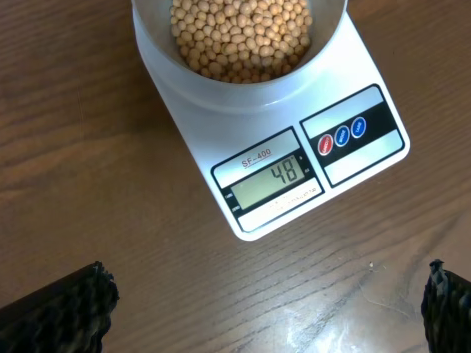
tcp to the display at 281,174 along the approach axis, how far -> Roughly 14 centimetres.
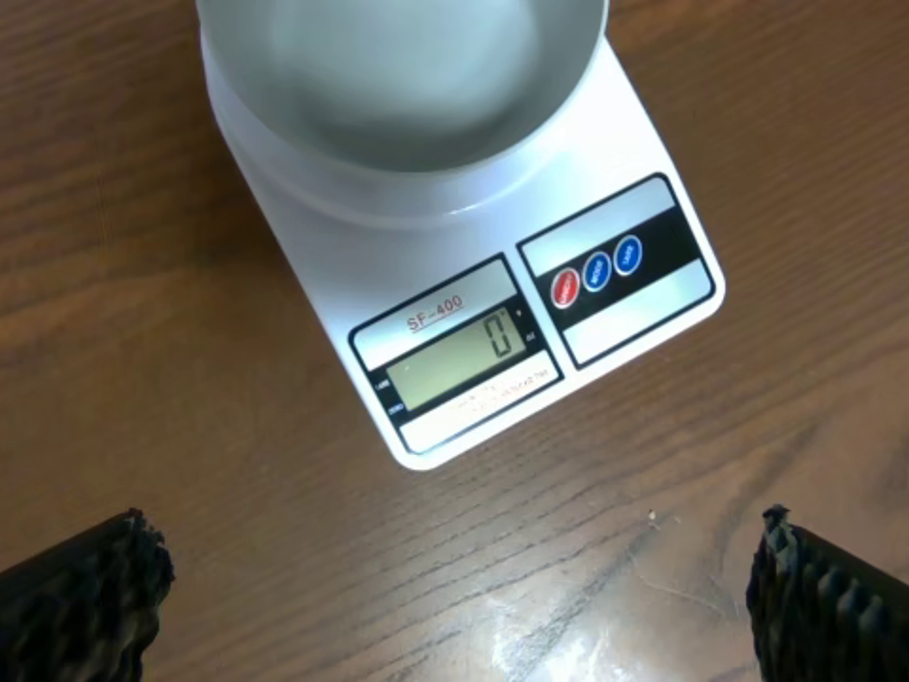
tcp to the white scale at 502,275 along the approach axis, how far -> Roughly 15 centimetres.
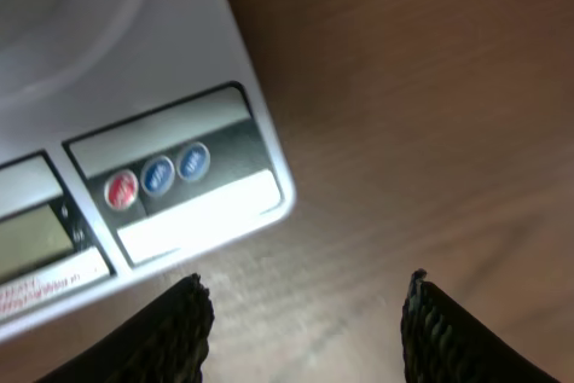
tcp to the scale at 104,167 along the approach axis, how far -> Roughly 6 centimetres.
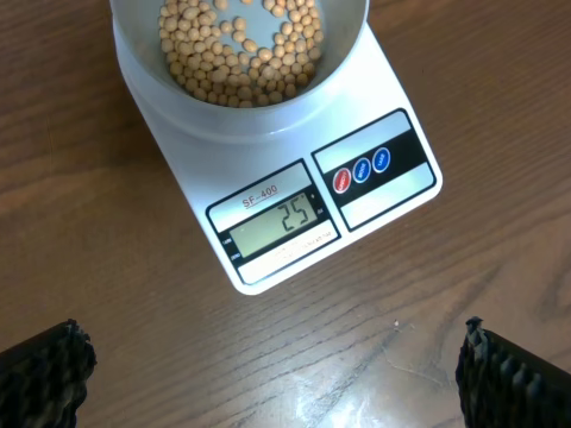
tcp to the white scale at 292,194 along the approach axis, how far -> Roughly 15 centimetres.
